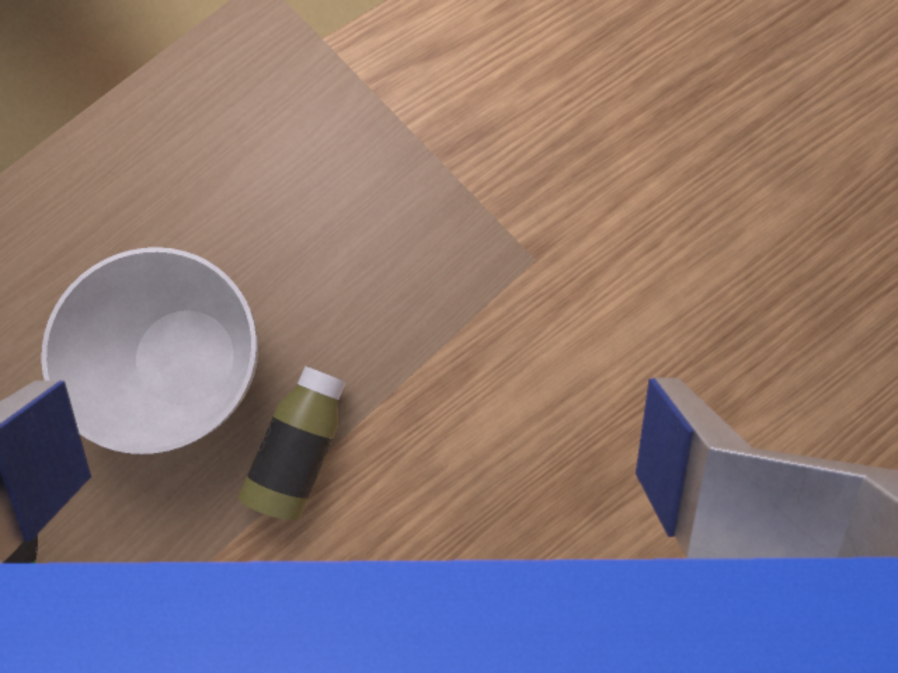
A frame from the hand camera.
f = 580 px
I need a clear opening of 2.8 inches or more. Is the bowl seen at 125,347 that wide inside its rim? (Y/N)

Y

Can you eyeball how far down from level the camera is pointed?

roughly 81 deg

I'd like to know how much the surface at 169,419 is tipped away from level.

roughly 54 deg

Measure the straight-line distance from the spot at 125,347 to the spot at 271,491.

roughly 5.9 inches

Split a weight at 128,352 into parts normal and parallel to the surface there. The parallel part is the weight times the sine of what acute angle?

roughly 48 deg

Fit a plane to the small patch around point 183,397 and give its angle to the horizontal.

roughly 1 deg

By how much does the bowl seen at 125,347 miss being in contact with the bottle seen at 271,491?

roughly 0.9 inches

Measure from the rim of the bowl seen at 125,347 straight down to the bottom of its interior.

roughly 2.2 inches

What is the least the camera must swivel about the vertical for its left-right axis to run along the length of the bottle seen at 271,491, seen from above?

roughly 69 deg

